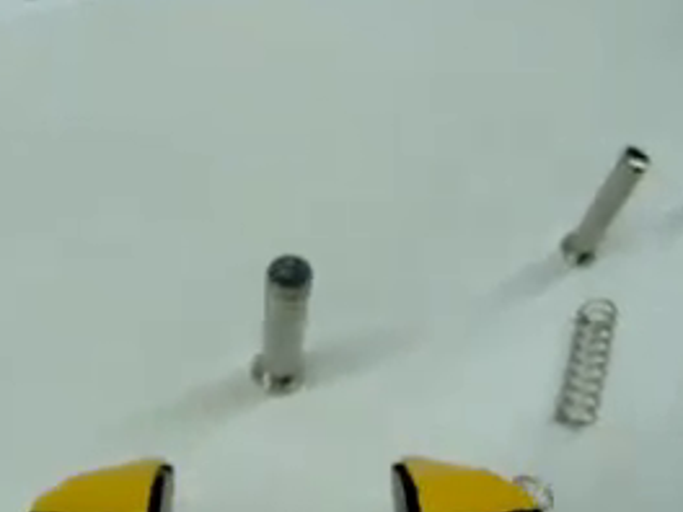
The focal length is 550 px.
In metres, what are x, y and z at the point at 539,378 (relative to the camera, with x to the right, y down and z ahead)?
(0.073, 0.046, 0.190)

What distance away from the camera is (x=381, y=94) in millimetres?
281

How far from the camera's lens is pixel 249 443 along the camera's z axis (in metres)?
0.163

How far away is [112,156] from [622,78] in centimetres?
33.2

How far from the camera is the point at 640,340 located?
206 millimetres

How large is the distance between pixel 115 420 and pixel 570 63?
343 mm

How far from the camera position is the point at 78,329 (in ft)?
0.577

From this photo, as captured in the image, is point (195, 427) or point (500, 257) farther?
point (500, 257)

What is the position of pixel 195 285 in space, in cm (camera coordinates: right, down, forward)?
(-5.3, 1.1, 19.5)

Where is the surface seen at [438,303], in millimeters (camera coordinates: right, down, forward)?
(37, 18, 205)

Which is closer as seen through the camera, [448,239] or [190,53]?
[448,239]

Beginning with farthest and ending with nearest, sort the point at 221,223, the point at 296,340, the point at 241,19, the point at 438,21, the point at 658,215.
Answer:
1. the point at 438,21
2. the point at 241,19
3. the point at 658,215
4. the point at 221,223
5. the point at 296,340

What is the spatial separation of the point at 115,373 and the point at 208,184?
9.2 cm

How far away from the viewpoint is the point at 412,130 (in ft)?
0.870

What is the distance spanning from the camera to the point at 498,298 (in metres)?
0.210

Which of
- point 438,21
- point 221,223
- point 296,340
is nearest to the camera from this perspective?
point 296,340

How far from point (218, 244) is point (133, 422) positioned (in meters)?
0.077

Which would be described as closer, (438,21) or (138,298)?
(138,298)

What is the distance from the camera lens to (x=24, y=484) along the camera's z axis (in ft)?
0.458

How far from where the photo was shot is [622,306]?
8.51 inches

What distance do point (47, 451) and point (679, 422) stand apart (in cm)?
23.0

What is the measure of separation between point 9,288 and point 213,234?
83 millimetres

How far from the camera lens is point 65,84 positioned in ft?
0.839
